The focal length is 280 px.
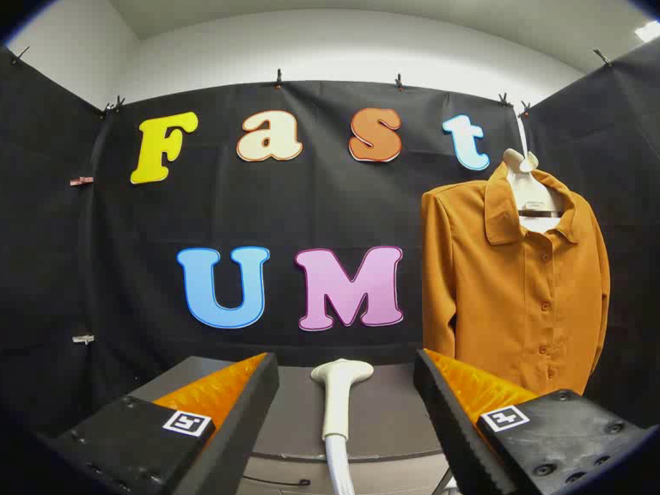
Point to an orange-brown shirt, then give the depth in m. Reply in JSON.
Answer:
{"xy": [516, 285], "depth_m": 0.391}

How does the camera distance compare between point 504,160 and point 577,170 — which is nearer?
point 504,160

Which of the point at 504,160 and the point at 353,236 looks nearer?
the point at 504,160

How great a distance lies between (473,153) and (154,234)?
132.7 centimetres

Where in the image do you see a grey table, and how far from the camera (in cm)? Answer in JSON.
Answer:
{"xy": [382, 423], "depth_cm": 34.1}

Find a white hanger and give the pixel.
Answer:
[529, 191]

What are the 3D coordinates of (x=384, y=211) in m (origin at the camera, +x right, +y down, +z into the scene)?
(0.192, -0.144, 0.973)

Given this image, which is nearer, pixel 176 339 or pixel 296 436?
pixel 296 436

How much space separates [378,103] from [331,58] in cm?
37.3

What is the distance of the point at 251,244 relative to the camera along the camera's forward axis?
91.3 cm

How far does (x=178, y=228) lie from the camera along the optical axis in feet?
2.899

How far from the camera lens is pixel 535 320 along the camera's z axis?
0.380 metres

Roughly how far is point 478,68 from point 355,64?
30.00 inches

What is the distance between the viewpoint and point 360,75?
3.361 ft

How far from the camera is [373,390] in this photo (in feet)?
1.478

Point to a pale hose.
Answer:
(344, 491)

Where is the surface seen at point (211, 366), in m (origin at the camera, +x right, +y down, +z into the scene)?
(-0.268, 0.308, 0.542)

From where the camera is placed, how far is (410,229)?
38.59 inches

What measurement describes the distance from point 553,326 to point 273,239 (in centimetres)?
83.3

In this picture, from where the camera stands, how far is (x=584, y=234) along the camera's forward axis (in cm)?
39.4

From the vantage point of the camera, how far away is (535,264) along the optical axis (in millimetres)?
389
